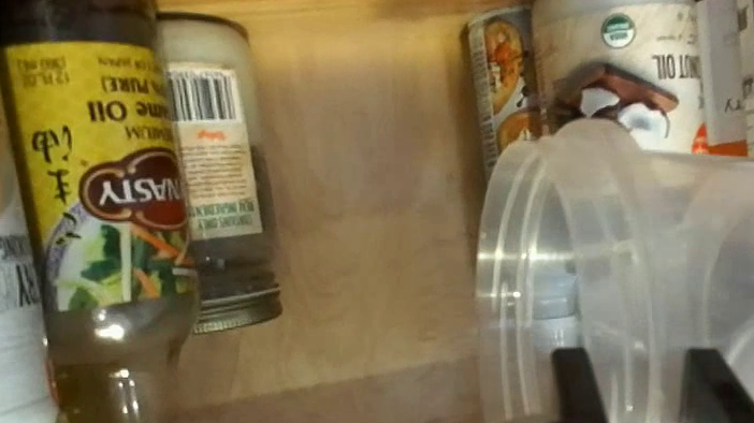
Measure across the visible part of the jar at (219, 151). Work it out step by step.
True span ≈ 13.9 cm
Opposite edges: (203, 16), (240, 326)
Apparent span = √((240 − 203)² + (326 − 16)²) = 312 px
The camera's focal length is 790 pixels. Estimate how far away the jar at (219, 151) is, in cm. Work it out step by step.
Distance from the camera = focal length × true span ÷ apparent span = 790 × 13.9 ÷ 312 = 35.2 cm
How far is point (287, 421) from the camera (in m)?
0.441
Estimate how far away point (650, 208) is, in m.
0.181
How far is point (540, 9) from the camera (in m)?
0.365
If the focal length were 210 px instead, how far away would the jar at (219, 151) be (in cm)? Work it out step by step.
Distance from the camera = focal length × true span ÷ apparent span = 210 × 13.9 ÷ 312 = 9.4 cm
